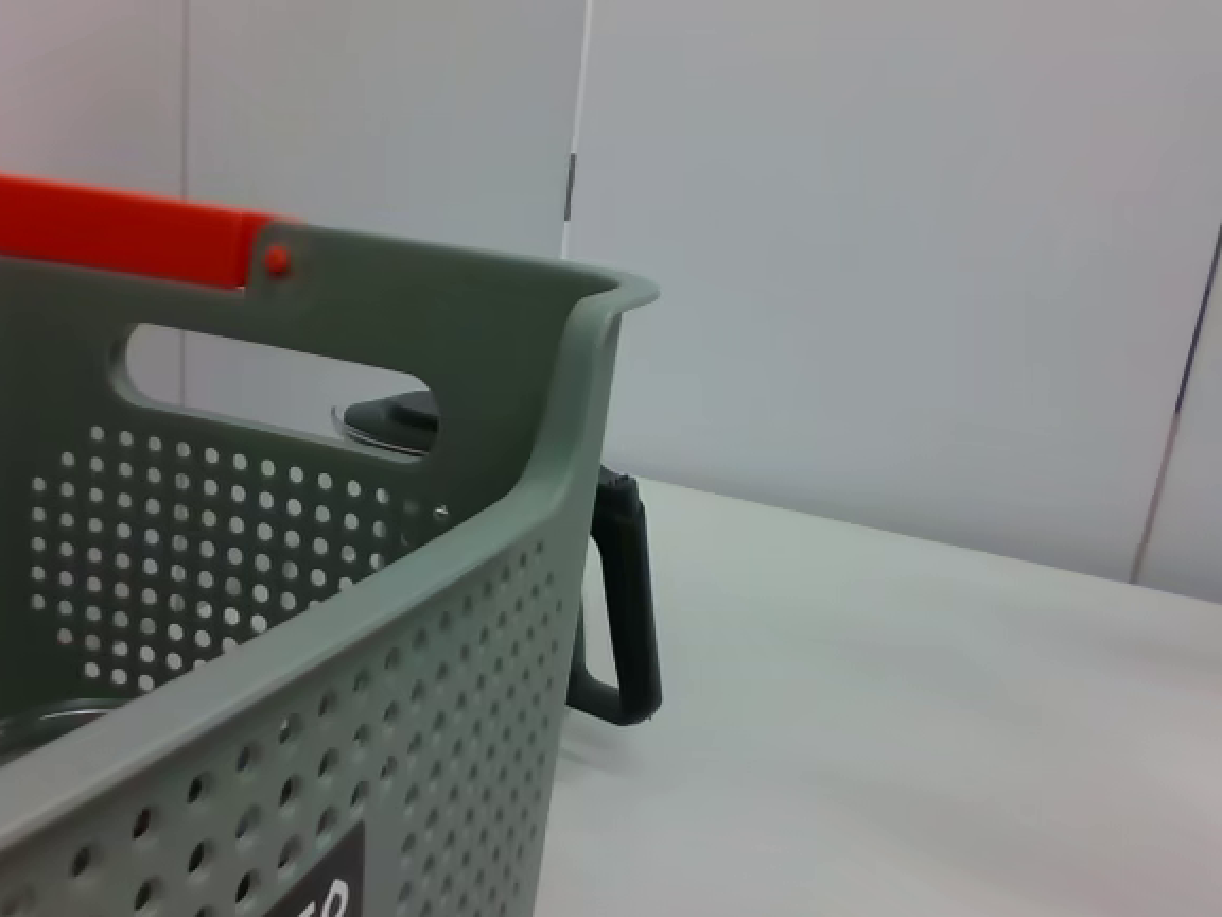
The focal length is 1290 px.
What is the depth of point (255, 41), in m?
0.550
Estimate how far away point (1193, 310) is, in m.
0.744
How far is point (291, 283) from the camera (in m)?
0.376
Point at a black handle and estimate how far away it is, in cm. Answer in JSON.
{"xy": [626, 701], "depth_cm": 47.2}
